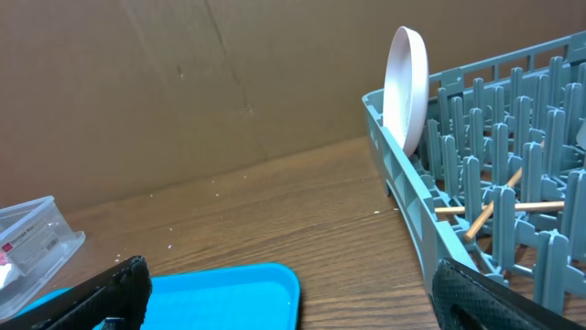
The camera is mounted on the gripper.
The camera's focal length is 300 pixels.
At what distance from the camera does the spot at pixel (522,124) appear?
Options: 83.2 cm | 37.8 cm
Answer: 37.8 cm
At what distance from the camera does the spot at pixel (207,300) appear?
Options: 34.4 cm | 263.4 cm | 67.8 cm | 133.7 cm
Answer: 34.4 cm
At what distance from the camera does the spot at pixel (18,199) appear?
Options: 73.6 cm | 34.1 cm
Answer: 73.6 cm
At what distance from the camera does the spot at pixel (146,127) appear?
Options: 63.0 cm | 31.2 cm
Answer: 63.0 cm
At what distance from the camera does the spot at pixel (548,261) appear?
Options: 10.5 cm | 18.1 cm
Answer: 18.1 cm
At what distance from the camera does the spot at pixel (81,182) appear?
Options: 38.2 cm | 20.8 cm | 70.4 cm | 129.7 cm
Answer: 70.4 cm
